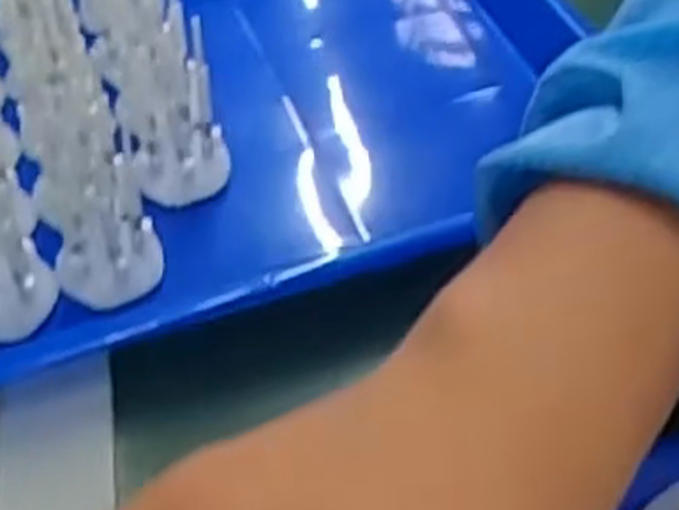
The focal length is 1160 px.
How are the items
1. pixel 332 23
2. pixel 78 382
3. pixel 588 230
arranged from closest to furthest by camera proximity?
pixel 588 230 < pixel 78 382 < pixel 332 23

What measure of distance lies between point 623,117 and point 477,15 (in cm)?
25.1

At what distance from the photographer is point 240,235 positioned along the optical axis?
17.80 inches

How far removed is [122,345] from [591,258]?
0.16 m

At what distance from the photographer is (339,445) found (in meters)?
0.27

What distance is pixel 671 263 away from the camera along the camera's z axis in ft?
0.98

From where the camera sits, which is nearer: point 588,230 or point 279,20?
point 588,230

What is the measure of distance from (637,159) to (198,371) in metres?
0.17

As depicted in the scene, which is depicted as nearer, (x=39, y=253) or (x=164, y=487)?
(x=164, y=487)

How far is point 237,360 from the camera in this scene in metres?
0.41

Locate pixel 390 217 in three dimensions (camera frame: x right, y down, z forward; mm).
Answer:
(19, -14, 445)

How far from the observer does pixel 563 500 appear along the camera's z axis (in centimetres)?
27.8

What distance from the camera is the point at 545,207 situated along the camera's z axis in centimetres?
31.7

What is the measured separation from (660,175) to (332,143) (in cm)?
20.2

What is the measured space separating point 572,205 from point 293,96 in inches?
8.41

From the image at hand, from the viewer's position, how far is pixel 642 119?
304mm

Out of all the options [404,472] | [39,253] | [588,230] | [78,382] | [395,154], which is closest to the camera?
[404,472]

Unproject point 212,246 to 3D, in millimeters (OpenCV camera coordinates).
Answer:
(-49, -3, 444)

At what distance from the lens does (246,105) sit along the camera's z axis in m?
0.50

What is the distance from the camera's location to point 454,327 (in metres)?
0.29

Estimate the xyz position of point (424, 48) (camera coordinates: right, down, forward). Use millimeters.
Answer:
(39, -95, 532)

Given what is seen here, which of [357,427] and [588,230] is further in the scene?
[588,230]

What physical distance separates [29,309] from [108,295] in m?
0.03
